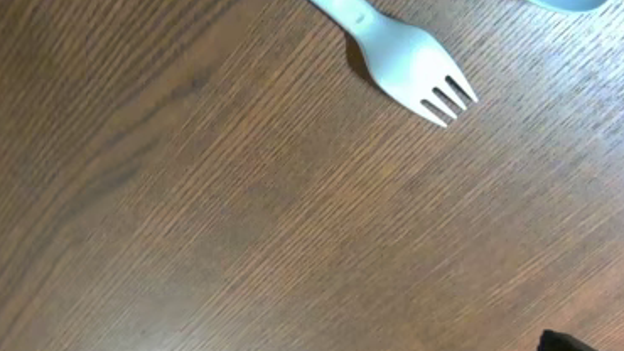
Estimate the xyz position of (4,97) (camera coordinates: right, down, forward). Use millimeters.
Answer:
(-119, -30, 198)

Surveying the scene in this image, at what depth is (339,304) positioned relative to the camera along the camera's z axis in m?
0.278

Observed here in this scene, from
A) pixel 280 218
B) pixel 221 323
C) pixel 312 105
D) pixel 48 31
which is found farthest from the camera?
pixel 221 323

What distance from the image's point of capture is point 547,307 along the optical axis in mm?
301

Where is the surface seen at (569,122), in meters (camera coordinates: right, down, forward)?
(0.107, -0.023, 0.245)

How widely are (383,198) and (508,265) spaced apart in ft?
0.260

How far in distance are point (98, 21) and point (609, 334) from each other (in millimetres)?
305

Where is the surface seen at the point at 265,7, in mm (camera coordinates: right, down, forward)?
(-17, -61, 198)

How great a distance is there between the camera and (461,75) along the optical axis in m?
0.215

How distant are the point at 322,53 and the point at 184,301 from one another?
0.137 meters

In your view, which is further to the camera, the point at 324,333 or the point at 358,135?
the point at 324,333

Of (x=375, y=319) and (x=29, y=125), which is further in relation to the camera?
(x=375, y=319)

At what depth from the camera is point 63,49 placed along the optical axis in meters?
0.193

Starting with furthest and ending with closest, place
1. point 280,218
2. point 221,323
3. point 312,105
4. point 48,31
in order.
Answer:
point 221,323, point 280,218, point 312,105, point 48,31

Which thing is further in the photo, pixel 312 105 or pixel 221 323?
pixel 221 323

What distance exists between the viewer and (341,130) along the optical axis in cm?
22.9

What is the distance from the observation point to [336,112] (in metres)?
0.224

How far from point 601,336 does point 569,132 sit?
0.136 metres

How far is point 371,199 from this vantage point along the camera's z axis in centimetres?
24.9

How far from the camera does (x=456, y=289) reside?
0.934ft

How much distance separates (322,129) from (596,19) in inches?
4.41

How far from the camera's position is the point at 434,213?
258mm

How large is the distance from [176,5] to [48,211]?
0.106m
